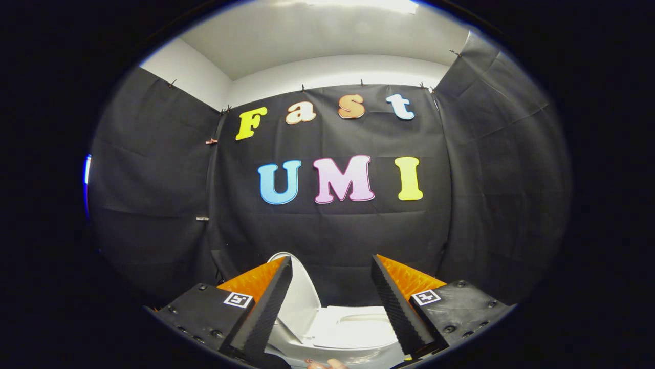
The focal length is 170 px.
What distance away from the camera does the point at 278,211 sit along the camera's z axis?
0.992 m

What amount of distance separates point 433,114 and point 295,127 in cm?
109.0

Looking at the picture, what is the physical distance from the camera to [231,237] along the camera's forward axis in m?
1.019

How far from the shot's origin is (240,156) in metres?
1.163

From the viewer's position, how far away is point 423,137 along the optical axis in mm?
973

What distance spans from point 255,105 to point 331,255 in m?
1.654

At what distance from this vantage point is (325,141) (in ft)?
3.491

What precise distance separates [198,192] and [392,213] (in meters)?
1.444

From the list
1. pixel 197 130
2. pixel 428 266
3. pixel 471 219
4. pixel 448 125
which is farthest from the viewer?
pixel 197 130

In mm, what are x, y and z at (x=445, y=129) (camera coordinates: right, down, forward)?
(832, -520, 950)

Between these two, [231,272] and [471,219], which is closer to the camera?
[471,219]

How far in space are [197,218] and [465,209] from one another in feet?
6.104

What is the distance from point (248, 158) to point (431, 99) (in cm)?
161.2

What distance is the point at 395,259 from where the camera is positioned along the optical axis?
2.801 feet

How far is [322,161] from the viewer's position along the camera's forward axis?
3.343 feet

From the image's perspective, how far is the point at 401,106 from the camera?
3.499 ft

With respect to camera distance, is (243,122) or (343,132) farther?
(243,122)

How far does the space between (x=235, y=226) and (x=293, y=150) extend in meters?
0.739

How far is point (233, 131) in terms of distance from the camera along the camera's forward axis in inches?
50.24

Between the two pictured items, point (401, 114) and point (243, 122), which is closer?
point (401, 114)

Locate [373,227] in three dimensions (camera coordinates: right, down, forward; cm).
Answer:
(22.7, 22.9, 89.1)

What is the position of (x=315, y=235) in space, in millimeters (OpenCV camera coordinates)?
(-94, 288, 930)

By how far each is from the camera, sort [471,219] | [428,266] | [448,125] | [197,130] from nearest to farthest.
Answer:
[471,219]
[428,266]
[448,125]
[197,130]
